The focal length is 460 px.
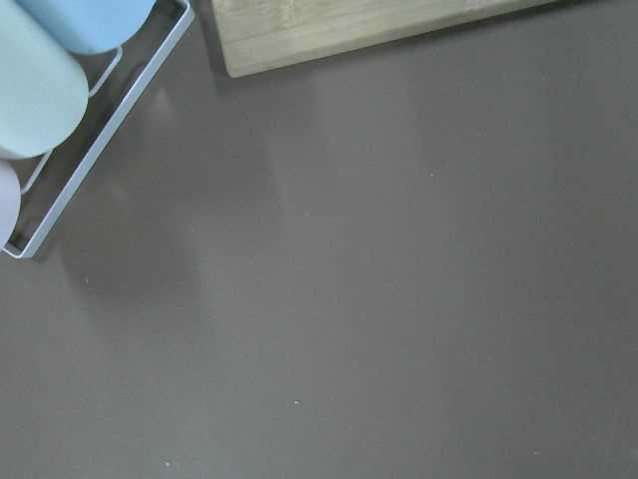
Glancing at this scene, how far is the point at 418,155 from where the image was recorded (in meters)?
0.355

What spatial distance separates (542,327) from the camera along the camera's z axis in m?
0.354

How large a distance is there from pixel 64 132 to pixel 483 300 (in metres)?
0.306

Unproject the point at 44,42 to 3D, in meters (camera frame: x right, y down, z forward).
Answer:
(-0.143, -0.104, 0.240)

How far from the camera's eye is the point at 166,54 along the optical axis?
35.3 cm

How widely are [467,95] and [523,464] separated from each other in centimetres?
28.6

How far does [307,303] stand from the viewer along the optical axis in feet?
1.164

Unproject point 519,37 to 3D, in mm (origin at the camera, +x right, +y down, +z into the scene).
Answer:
(154, -157, 354)

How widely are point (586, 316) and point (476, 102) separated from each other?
0.606ft

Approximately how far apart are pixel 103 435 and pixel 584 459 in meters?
0.370

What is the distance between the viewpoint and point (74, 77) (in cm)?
26.2

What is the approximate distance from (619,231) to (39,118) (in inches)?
15.71

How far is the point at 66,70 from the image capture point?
0.255 meters

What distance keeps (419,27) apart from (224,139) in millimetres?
167

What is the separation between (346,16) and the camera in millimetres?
338

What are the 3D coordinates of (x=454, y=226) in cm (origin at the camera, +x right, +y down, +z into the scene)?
(10.3, -1.2, 35.5)

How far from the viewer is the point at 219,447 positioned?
35.5 centimetres

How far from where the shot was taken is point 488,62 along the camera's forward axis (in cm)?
35.5
